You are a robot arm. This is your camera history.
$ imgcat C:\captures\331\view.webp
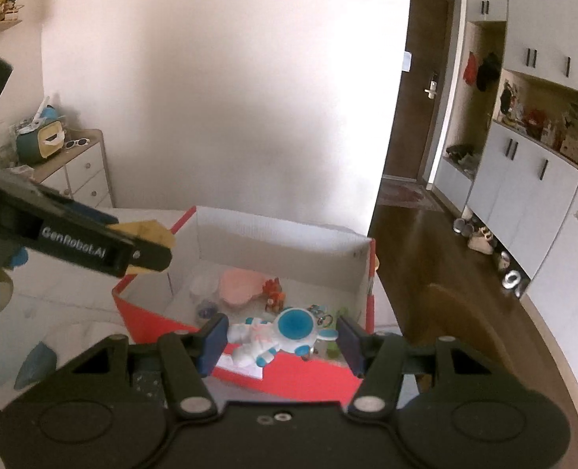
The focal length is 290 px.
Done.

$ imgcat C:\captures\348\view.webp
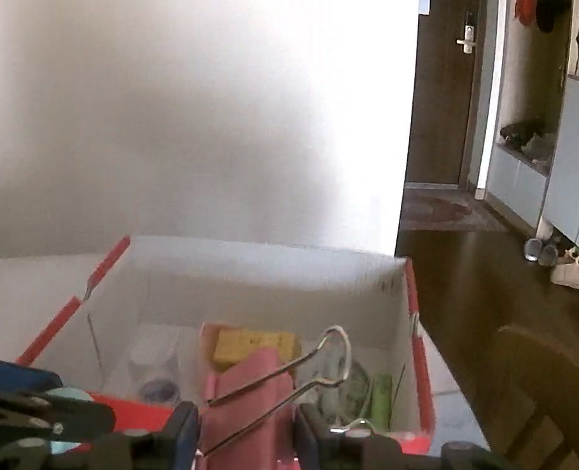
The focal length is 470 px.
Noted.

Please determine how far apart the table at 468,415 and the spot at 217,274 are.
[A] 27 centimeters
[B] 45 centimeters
[A]
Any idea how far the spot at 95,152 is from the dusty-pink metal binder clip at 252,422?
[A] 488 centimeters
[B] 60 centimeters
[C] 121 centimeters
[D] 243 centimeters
[C]
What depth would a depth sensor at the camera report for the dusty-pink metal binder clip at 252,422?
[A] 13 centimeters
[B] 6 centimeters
[A]
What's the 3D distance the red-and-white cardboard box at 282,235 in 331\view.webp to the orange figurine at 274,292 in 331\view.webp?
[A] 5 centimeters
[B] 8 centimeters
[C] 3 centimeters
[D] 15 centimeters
[B]
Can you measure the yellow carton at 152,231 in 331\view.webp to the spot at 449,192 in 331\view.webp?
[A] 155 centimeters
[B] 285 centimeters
[B]
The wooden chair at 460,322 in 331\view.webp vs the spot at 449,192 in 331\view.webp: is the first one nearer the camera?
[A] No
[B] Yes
[B]
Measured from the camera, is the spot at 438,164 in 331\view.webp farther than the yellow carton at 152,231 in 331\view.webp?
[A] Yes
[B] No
[A]
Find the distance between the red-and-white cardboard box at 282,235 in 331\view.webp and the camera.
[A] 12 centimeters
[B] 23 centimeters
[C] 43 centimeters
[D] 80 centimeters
[C]
